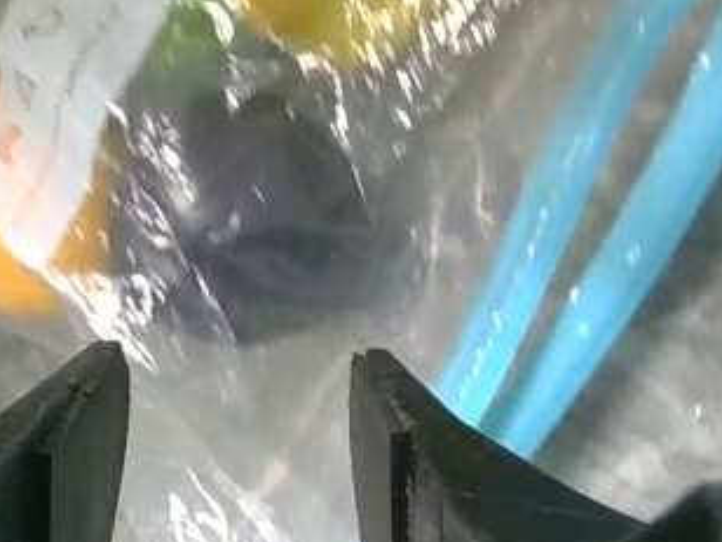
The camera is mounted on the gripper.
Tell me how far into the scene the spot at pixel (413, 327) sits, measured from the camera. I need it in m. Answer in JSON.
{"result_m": 0.238}
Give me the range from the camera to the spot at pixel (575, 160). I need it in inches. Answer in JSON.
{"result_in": 8.4}
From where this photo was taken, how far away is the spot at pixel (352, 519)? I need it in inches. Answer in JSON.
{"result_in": 4.0}
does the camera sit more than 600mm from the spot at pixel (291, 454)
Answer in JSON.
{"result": false}
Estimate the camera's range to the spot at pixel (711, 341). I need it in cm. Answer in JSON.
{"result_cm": 20.0}
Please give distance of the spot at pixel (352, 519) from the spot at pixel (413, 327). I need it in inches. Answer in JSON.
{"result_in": 5.4}
